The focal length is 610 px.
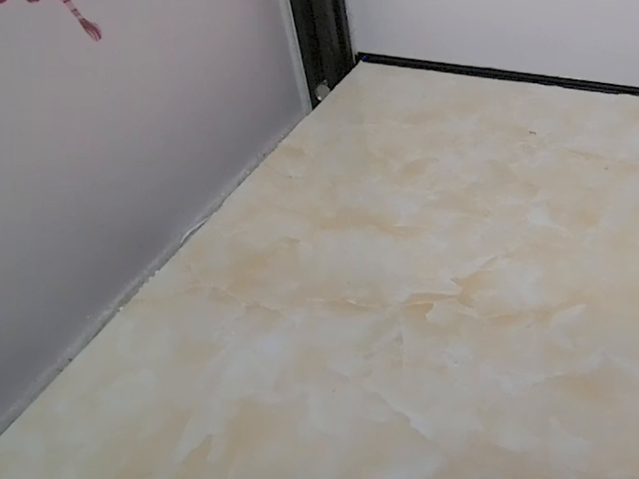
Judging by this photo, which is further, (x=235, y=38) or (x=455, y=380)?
(x=235, y=38)

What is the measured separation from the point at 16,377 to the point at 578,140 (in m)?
0.320

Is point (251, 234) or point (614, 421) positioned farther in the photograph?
point (251, 234)

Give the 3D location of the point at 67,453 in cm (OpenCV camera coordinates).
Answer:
(-8.9, 7.5, 24.4)

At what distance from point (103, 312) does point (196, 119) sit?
0.416 ft

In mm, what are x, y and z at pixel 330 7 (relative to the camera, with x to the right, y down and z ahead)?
(14, -155, 473)

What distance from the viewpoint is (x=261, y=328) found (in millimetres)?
274

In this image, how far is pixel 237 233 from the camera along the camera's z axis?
0.330m

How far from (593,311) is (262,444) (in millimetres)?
144

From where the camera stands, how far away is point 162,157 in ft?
1.327

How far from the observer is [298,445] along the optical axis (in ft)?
0.736

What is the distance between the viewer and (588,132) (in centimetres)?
34.5

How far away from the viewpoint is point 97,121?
36.4 centimetres

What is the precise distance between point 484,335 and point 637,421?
0.070 metres

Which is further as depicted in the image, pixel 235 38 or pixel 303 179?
pixel 235 38

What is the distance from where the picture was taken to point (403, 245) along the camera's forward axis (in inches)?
11.76

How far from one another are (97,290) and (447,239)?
0.655 ft

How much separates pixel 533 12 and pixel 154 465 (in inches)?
14.01

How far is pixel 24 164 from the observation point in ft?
1.093

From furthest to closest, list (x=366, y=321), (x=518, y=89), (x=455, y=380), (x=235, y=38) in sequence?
(x=235, y=38) → (x=518, y=89) → (x=366, y=321) → (x=455, y=380)

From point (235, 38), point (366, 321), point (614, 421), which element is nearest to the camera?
point (614, 421)

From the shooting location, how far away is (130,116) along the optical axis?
380 mm

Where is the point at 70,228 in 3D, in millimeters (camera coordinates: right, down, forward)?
(-123, -3, 358)
